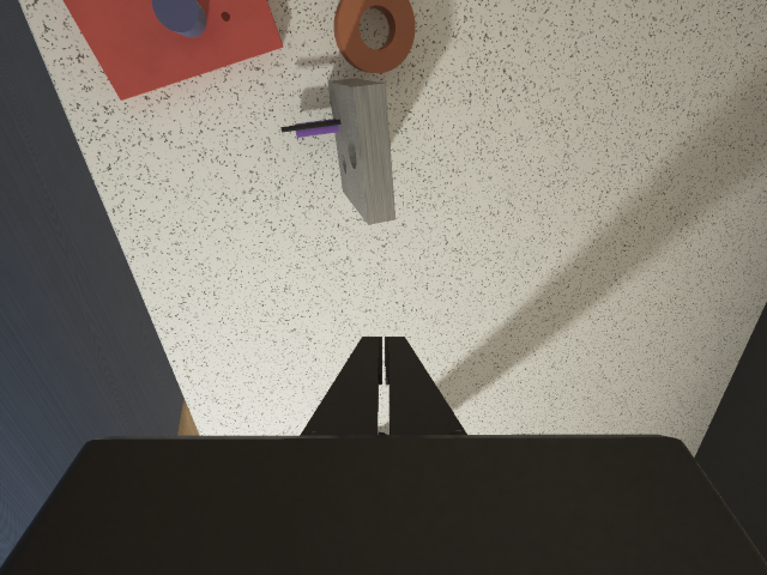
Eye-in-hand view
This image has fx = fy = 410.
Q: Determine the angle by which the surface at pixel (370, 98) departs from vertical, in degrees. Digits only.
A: 90
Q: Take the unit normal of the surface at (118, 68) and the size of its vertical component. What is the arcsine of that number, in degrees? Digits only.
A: 90
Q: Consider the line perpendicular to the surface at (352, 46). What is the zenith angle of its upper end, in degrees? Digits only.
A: 0
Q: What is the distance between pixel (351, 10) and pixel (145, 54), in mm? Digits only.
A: 164
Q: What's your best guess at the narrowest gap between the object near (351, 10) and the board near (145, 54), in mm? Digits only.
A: 46
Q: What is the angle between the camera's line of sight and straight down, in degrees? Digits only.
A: 33
